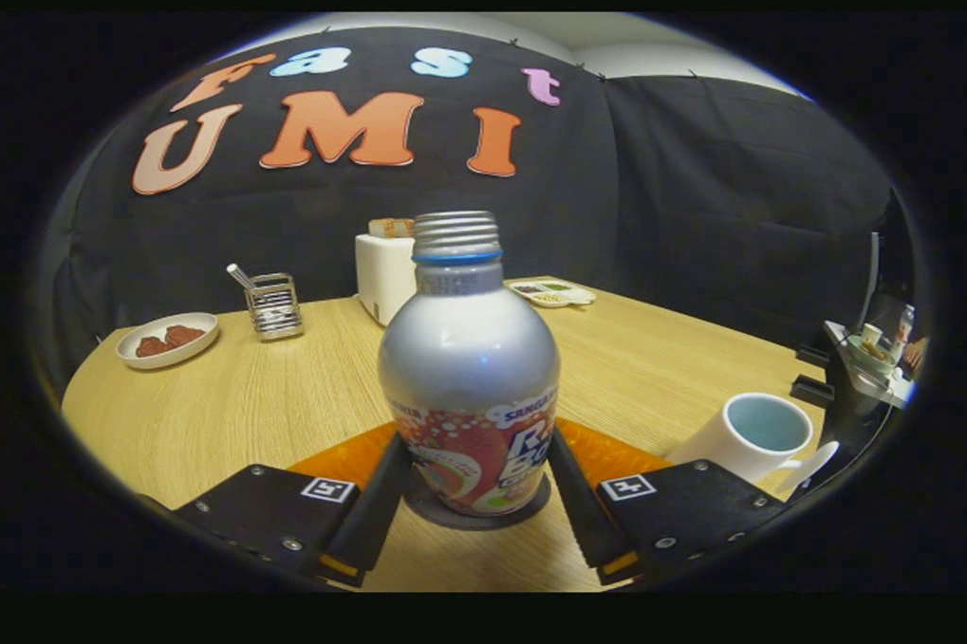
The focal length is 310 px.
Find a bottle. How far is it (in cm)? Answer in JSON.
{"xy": [468, 353], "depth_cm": 8.5}
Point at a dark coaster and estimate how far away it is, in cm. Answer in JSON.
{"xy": [421, 498], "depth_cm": 13.6}
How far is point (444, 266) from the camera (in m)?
0.089
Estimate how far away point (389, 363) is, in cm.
9.4
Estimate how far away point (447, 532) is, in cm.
12.2
